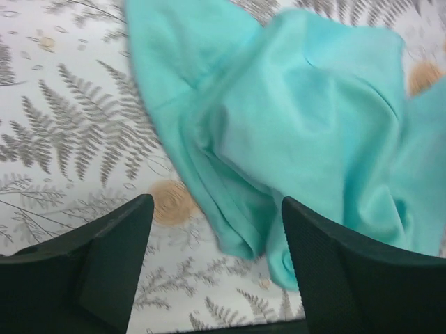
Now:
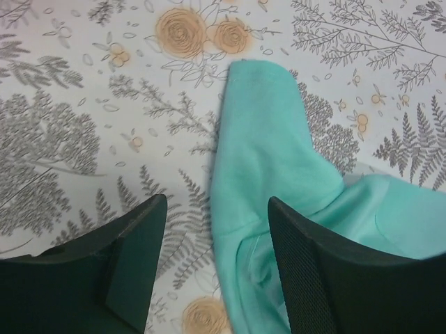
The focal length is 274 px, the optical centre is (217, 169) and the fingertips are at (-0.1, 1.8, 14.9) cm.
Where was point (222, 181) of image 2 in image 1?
[142, 57]
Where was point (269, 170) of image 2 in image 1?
[180, 27]
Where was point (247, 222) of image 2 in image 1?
[178, 93]
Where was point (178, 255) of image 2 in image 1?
[122, 145]
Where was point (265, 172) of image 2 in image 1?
[177, 31]
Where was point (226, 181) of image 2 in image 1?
[146, 58]
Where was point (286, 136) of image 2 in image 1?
out of view
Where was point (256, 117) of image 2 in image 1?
out of view
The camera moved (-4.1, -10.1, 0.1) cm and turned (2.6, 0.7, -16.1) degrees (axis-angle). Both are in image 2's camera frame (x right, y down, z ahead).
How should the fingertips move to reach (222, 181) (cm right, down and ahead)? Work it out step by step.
Match in image 1: (142, 57)
Lens distortion: small
Corrected for the turn = (142, 57) rotated by (-2.6, -0.7, 16.1) degrees = (172, 54)
Shift in y = 54 - 181 = -127 px
Pixels from centre = 54 - 169 = -115 px
Depth = (focal length × move down - pixels from centre × move ahead) / shift = (274 × (-10.1) - (-115) × 0.1) / (-127) = (-2767.4 - (-11.5)) / (-127) = -2755.9 / (-127) = 21.7 cm
Right of the camera = (x - centre x) × depth / focal length = (222 - 217) × 21.7 / 274 = 0.4 cm
Down from the camera = (y - centre y) × depth / focal length = (181 - 169) × 21.7 / 274 = 1.0 cm
Offset = (right, down, depth) - fingertips = (0.4, 1.0, 21.7) - (-0.1, 1.8, 14.9) = (0.5, -0.8, 6.8) cm
Between the fingers? no
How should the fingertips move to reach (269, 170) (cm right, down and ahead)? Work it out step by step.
Match in image 1: (180, 27)
Lens distortion: small
Corrected for the turn = (180, 27) rotated by (-2.6, -0.7, 16.1) degrees = (216, 37)
Shift in y = 37 - 170 = -133 px
Pixels from centre = 37 - 169 = -132 px
Depth = (focal length × move down - pixels from centre × move ahead) / shift = (274 × (-10.1) - (-132) × 0.1) / (-133) = (-2767.4 - (-13.2)) / (-133) = -2754.2 / (-133) = 20.7 cm
Right of the camera = (x - centre x) × depth / focal length = (269 - 217) × 20.7 / 274 = 3.9 cm
Down from the camera = (y - centre y) × depth / focal length = (170 - 169) × 20.7 / 274 = 0.1 cm
Offset = (right, down, depth) - fingertips = (3.9, 0.1, 20.7) - (-0.1, 1.8, 14.9) = (4.0, -1.7, 5.8) cm
Between the fingers? no
